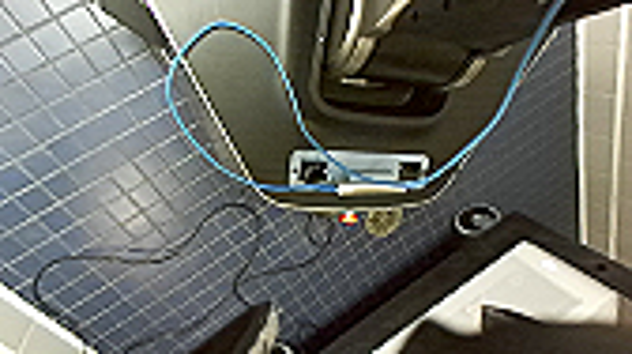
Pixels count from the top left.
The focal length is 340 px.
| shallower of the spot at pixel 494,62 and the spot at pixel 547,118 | spot at pixel 494,62 |
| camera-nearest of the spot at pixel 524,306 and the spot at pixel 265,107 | spot at pixel 265,107 |
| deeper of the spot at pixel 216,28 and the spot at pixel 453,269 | spot at pixel 453,269 |
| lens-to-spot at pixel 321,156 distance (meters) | 0.434 |
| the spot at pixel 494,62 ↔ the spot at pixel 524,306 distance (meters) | 0.554 |
